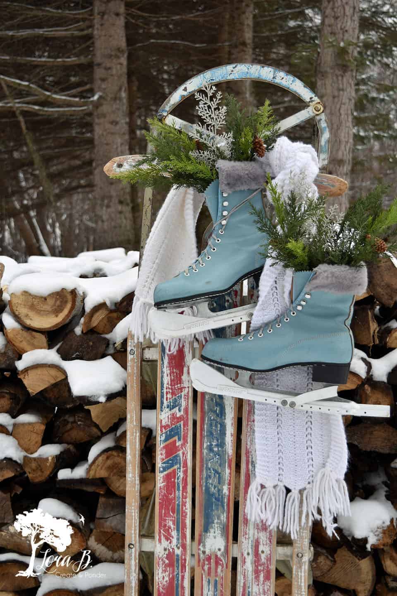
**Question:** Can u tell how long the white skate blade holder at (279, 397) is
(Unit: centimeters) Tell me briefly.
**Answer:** I'd guess 28.2 cm.

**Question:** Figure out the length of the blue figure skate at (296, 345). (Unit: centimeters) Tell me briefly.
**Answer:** Around 26.6 cm long.

